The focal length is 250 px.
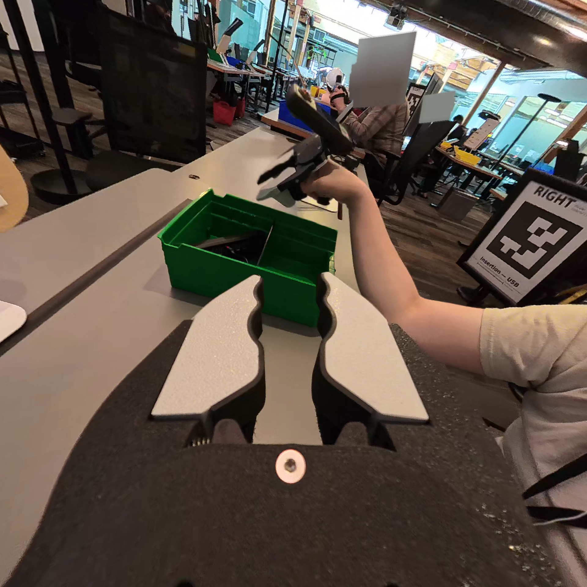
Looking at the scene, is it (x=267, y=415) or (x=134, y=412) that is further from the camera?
(x=267, y=415)

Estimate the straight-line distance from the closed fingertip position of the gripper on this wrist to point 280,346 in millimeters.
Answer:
270

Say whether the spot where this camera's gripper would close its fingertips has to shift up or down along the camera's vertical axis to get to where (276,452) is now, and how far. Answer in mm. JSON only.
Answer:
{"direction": "down", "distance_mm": 42}

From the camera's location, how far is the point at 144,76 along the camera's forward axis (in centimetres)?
118.9

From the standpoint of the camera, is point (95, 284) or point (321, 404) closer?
point (321, 404)

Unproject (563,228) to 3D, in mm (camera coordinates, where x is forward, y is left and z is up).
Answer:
(587, -645, 156)

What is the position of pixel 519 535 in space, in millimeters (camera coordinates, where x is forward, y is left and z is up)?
(44, -40, -43)

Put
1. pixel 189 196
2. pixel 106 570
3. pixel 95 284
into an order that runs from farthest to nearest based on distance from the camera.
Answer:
pixel 189 196 > pixel 95 284 > pixel 106 570

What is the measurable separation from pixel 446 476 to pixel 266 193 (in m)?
0.455

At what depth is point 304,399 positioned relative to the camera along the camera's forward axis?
34.4 cm

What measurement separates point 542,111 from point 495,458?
759.7 centimetres

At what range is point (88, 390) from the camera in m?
0.277

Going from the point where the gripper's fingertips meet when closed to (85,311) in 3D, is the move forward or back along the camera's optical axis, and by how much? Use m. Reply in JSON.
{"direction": "forward", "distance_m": 0.199}

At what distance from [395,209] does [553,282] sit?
3.162 meters

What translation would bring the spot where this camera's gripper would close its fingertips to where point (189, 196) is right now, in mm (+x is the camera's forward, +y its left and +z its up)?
(516, 277, 252)

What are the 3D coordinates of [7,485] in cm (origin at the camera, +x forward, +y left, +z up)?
(21.1, 24.4, -16.4)

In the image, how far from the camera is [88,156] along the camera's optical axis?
3.920 ft

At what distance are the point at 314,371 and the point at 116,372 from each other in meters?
0.317

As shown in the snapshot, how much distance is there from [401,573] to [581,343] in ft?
1.446

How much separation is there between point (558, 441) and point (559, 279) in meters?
0.460

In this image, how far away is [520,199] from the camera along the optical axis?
0.670 metres

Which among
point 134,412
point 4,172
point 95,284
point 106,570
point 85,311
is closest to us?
point 106,570

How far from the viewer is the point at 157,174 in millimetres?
697

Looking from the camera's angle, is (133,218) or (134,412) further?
(133,218)

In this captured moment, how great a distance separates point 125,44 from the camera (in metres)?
1.119

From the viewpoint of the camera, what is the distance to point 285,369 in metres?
0.369

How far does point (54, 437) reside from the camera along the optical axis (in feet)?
0.790
